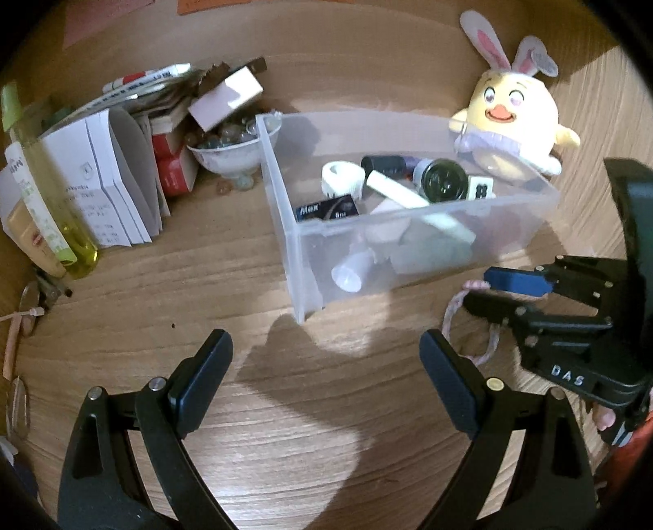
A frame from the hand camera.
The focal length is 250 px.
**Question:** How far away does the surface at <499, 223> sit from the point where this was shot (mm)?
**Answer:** Looks like 146 millimeters.

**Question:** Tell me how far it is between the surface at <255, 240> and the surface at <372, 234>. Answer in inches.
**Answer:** It comes to 4.7 inches.

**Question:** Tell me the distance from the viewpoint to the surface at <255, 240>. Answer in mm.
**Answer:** Depth: 200 millimeters.

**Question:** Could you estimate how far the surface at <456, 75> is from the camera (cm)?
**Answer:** Approximately 27.0 centimeters.

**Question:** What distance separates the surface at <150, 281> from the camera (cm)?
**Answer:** It's about 16.8 centimeters away.

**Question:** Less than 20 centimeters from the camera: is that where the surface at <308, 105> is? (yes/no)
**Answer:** No.

